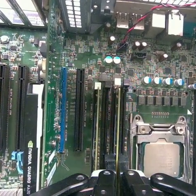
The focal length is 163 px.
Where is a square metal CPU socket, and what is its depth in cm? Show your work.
Position in the image: (163, 151)
Edge pixels: (143, 158), (179, 158)
Size in pixels = 179 - 143 = 36 px
Physical size ~ 4.3 cm
Distance from the camera = focal length * physical size / size in pixels = 163 * 4.3 / 36 = 19.5 cm
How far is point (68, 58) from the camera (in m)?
0.18
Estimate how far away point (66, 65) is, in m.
0.18
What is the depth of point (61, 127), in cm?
17.6
